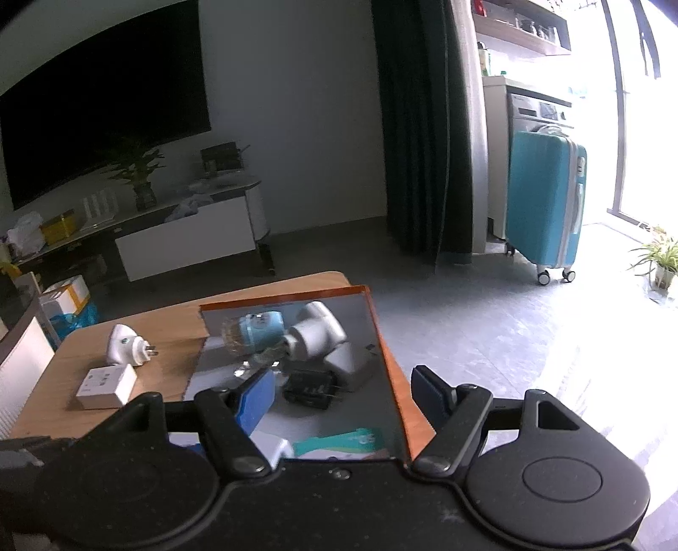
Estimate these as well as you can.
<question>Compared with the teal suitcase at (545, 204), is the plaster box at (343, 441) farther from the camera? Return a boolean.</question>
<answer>false</answer>
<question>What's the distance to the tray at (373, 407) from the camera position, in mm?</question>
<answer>274mm</answer>
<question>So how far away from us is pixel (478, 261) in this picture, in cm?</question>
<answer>132.4cm</answer>
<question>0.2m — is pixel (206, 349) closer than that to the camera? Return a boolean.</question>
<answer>false</answer>
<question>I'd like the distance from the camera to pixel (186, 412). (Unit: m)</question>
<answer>0.083m</answer>
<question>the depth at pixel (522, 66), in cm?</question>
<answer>149.0cm</answer>
